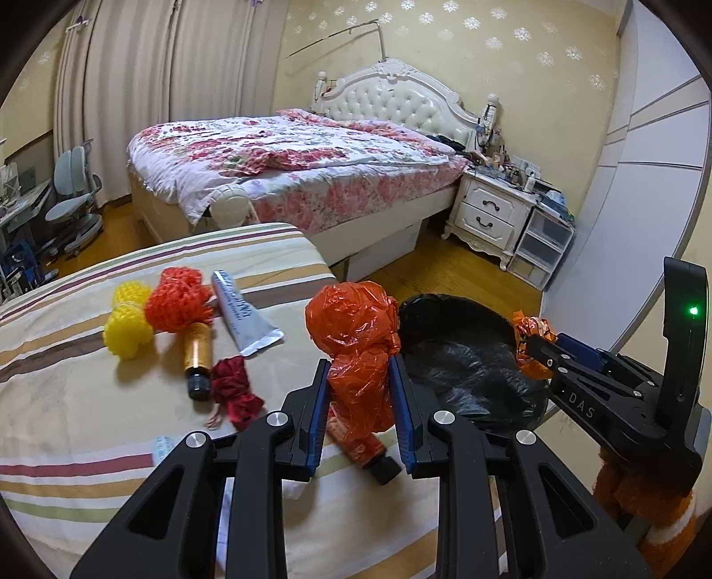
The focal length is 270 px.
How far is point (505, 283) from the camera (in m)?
1.62
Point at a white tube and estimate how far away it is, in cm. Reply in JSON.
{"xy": [242, 313], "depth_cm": 23.6}
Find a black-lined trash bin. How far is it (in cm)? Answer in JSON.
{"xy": [462, 369], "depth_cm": 45.2}
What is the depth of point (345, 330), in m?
0.12
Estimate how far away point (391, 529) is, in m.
0.14
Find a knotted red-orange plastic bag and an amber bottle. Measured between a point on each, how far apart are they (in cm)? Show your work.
Knotted red-orange plastic bag: pixel (356, 339), depth ≈ 11.8 cm
Amber bottle: pixel (198, 356), depth ≈ 19.0 cm
Gap across the image ≈ 13.3 cm
Depth gap = 19.0 − 11.8 = 7.2 cm
Distance = √(gap across the image² + depth gap²) = √(13.3² + 7.2²) = 15.1 cm
